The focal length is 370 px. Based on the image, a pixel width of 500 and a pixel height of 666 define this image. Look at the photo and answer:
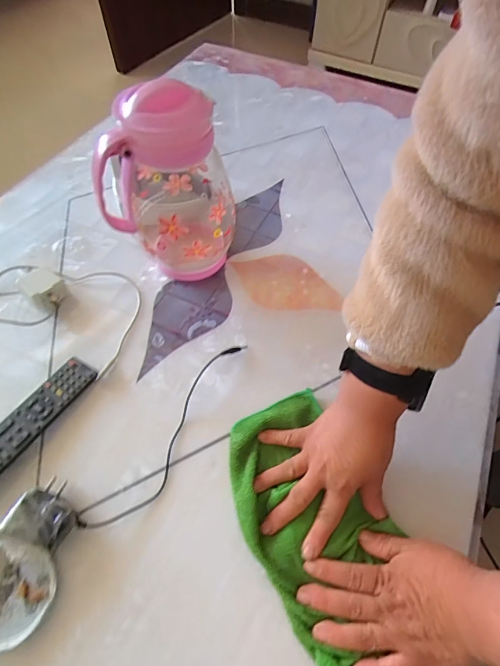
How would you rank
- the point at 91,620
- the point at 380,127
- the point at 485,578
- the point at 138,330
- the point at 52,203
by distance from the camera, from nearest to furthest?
the point at 485,578, the point at 91,620, the point at 138,330, the point at 52,203, the point at 380,127

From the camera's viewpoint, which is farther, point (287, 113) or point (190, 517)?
point (287, 113)

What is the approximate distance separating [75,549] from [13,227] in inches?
18.77

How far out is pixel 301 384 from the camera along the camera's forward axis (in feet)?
1.51

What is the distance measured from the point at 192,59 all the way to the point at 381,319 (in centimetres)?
87.5

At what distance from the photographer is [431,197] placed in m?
0.23

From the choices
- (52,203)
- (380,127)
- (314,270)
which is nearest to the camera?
(314,270)

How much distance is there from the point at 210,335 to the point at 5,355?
0.26 metres

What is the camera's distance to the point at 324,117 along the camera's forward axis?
786mm

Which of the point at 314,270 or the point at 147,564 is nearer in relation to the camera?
the point at 147,564

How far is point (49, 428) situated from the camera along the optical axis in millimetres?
412

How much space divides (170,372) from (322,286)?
0.817 ft

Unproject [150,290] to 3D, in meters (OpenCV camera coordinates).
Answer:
(-0.142, -0.061, 0.532)

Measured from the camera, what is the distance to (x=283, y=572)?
33.6cm

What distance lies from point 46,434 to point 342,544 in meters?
0.33

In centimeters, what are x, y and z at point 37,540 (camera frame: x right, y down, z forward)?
(-19.4, 19.0, 34.1)

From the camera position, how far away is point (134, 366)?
461 millimetres

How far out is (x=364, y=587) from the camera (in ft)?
1.07

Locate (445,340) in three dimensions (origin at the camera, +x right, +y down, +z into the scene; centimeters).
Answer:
(14.8, 0.5, 27.3)

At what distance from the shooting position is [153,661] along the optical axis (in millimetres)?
318

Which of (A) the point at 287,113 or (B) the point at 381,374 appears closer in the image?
(B) the point at 381,374

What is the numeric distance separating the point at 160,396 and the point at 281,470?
0.17m

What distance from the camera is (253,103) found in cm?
79.8
